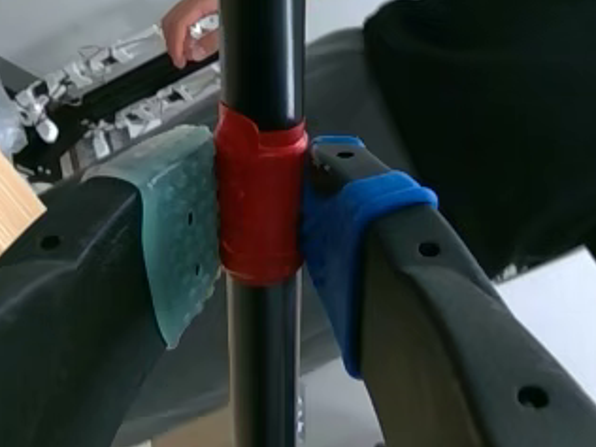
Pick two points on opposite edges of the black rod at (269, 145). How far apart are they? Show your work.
True span ≈ 1.4 cm
Edge pixels: (215, 145), (306, 145)
Span in the image = 306 - 215 = 91 px
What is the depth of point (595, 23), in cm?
76.4
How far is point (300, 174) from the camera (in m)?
0.12
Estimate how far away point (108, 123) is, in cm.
211.9
